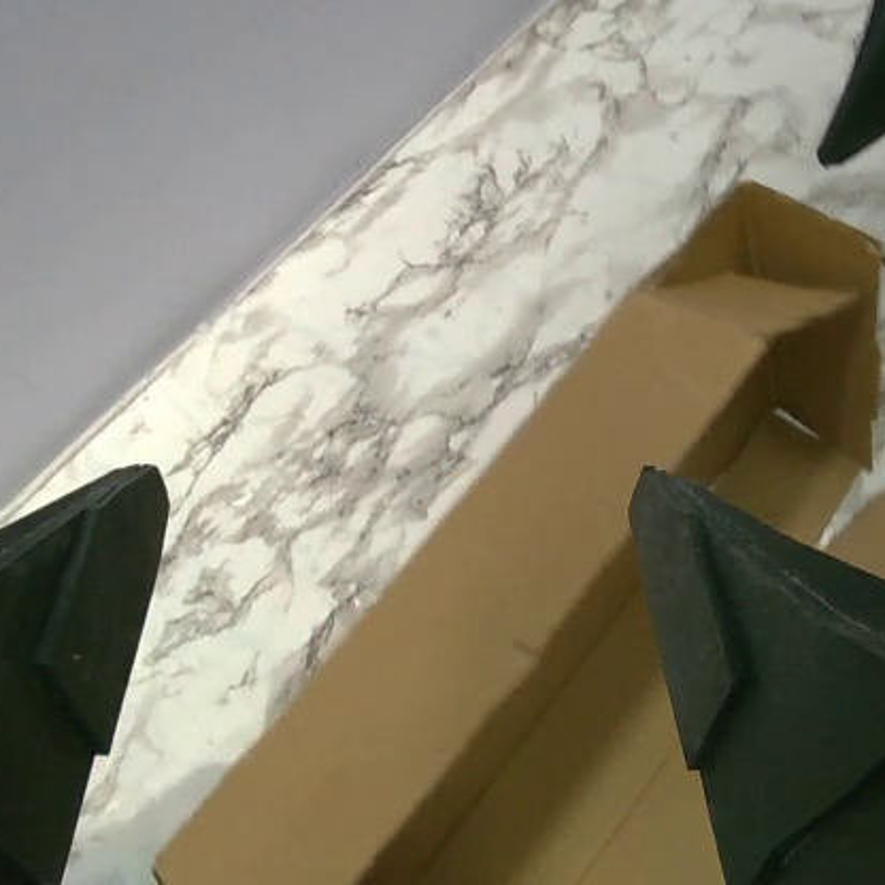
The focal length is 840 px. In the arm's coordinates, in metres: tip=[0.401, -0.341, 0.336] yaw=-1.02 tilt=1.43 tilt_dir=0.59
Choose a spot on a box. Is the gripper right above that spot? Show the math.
Box: pixel (524, 769)
Spot straight below the gripper: (522, 653)
Gap right in the image ≈ -0.035 m
Gap up in the image ≈ -0.009 m
Image right, in the arm's axes = (cos(yaw), sin(yaw)) = (cos(-1.02), sin(-1.02)) = (0.523, -0.852)
Image up, in the arm's axes = (-sin(yaw), cos(yaw)) = (0.852, 0.523)
Move = gap right × image right + gap up × image up = -0.035 × (0.523, -0.852) + (-0.009) × (0.852, 0.523) = (-0.026, 0.025) m
New position = tip + move = (0.401, -0.341) + (-0.026, 0.025) = (0.375, -0.316) m
Distance to move = √((-0.026)² + 0.025²) = 0.036 m
Lined up (within 0.02 m)? 0.036 ≥ 0.02, so no
